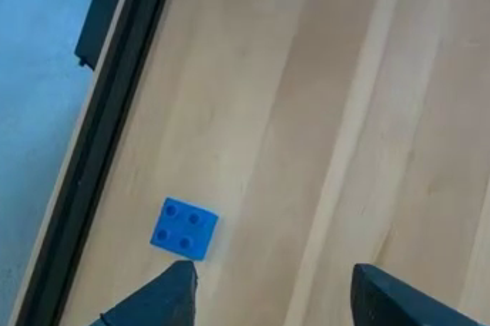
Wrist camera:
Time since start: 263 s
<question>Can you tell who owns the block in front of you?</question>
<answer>No, I can't tell who owns it from the photo.</answer>
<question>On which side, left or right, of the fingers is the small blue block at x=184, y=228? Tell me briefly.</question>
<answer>Left.</answer>
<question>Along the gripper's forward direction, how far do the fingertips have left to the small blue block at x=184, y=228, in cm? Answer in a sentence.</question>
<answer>That'd be 17.3 cm.</answer>
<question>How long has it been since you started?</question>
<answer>It has been 263 seconds since I started.</answer>
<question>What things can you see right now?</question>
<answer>A blue block, a wooden surface, a black rail along its edge, and dark gripper fingers.</answer>
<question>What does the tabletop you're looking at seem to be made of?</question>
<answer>Light-coloured wood.</answer>
